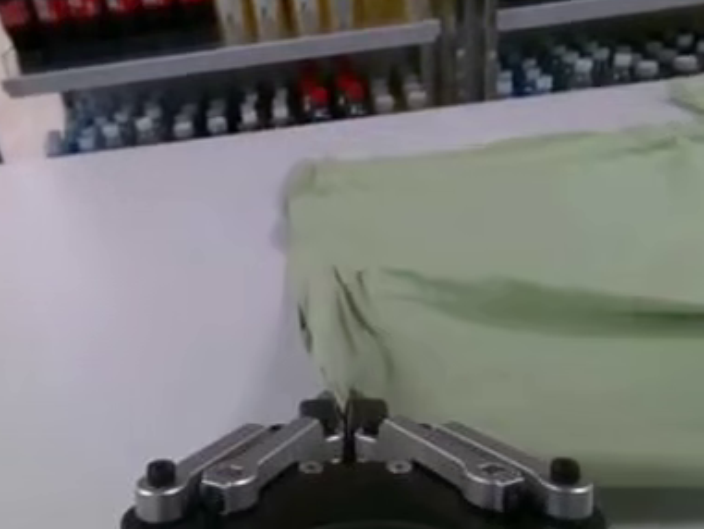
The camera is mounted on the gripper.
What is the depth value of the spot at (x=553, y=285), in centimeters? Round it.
32 cm
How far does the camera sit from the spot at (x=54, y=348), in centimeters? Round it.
33 cm
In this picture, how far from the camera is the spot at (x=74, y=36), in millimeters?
1156 mm
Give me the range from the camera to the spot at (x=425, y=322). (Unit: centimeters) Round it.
32 cm
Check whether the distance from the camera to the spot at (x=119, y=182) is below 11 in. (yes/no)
no
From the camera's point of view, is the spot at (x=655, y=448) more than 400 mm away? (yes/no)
no
